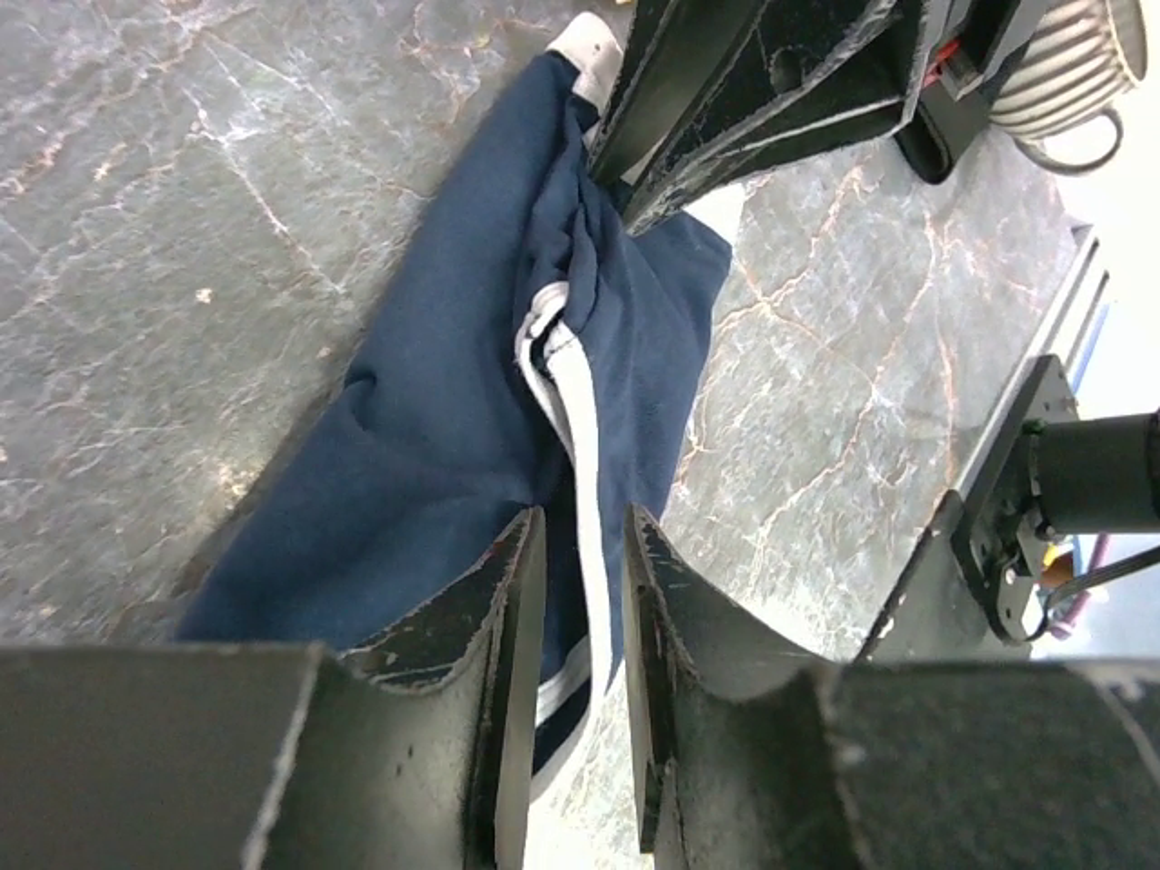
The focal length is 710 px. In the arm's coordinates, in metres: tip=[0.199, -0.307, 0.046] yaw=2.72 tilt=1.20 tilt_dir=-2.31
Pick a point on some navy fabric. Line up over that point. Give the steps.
Navy fabric: pixel (432, 448)
Going straight down, the gripper lands at: (489, 536)
Error right in the image ~ -0.022 m
Error up in the image ~ 0.017 m
Image right, in the arm's axes = (cos(yaw), sin(yaw)) = (cos(2.72), sin(2.72)) = (-0.912, 0.409)
Image up, in the arm's axes = (-sin(yaw), cos(yaw)) = (-0.409, -0.912)
Move = error right * image right + error up * image up = -0.022 * (-0.912, 0.409) + 0.017 * (-0.409, -0.912) = (0.013, -0.025) m
Target = tip + move = (0.199, -0.307) + (0.013, -0.025) = (0.212, -0.332) m
Distance to move = sqrt(0.013**2 + (-0.025)**2) = 0.028 m
Lined up before moving (within 0.02 m)? 0.028 >= 0.02, so no
